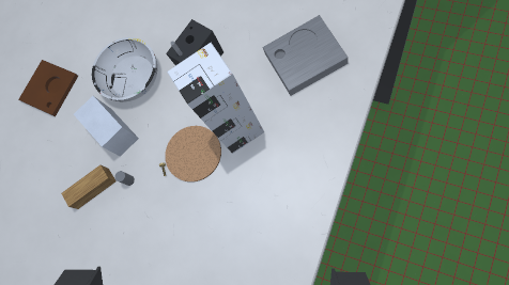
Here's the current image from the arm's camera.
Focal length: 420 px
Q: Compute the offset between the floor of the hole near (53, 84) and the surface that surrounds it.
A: 0.008 metres
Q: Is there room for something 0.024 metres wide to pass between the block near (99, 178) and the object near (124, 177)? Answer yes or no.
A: no
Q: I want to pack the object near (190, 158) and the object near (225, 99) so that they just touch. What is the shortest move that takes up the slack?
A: 0.006 metres
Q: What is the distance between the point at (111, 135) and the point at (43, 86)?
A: 0.199 metres
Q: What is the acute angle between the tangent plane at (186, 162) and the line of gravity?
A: 90 deg
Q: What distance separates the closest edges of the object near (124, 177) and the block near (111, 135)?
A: 0.036 metres
